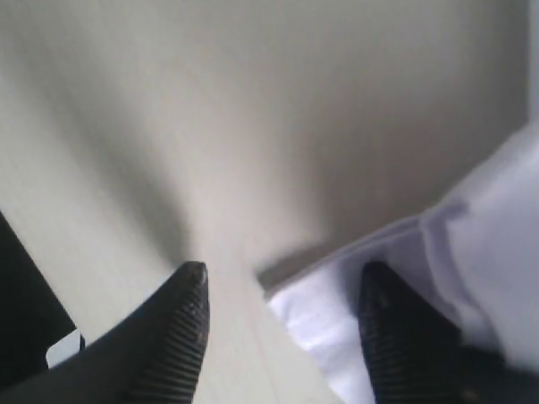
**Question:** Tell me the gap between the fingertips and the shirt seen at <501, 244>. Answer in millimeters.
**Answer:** 57

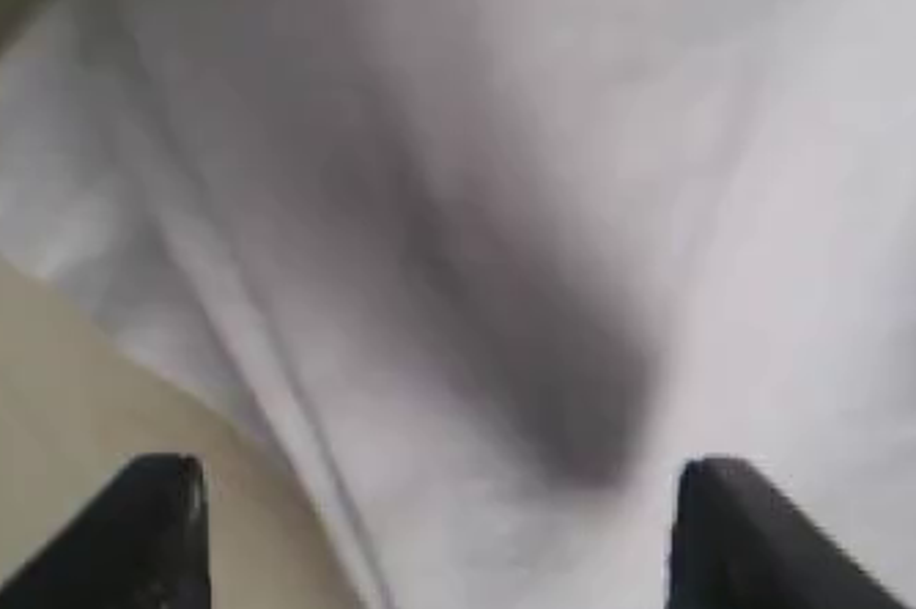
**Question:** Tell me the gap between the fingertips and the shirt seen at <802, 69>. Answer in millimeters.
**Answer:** 69

